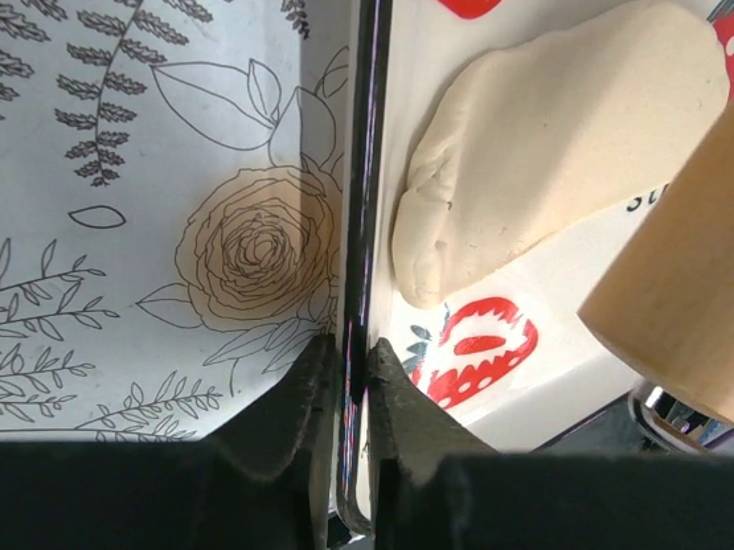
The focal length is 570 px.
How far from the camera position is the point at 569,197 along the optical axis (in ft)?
0.558

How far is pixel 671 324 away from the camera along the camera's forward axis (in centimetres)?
10.7

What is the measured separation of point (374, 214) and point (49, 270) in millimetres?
64

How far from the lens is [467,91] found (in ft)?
0.417

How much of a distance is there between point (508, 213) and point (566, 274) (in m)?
0.053

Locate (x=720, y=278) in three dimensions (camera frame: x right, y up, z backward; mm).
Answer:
(64, -1, -103)

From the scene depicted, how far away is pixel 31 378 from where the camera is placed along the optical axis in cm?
10.8

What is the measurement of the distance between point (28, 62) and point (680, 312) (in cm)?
11.8

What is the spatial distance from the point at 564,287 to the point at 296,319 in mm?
107

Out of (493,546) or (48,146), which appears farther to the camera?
(48,146)

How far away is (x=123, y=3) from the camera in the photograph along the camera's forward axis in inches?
3.36

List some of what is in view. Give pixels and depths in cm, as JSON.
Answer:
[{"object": "dough", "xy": [560, 152], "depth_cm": 15.6}]

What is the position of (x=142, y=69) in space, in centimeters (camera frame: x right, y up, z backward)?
(-3.7, 3.4, -9.2)

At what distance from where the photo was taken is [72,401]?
116 mm

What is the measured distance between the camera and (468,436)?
84 mm

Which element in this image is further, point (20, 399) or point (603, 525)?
point (20, 399)

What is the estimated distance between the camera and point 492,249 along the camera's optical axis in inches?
6.33

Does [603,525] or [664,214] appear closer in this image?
[603,525]
